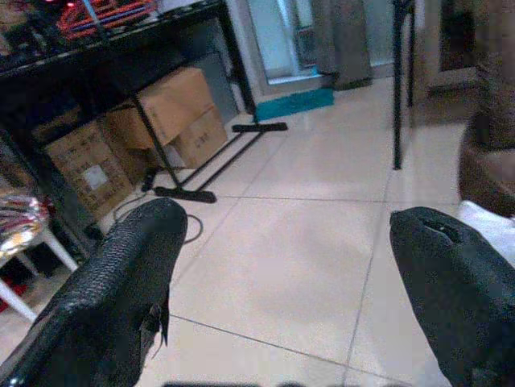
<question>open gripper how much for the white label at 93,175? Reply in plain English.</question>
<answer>Close to 0.3 feet.</answer>
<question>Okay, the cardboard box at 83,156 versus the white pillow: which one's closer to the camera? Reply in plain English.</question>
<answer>I'd say the white pillow.</answer>
